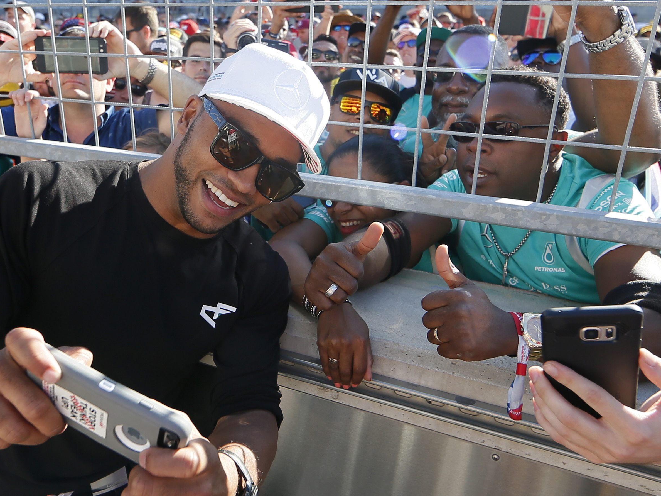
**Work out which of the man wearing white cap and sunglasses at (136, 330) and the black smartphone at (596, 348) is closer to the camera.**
That's the black smartphone.

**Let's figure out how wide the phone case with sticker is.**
About 6.9 cm.

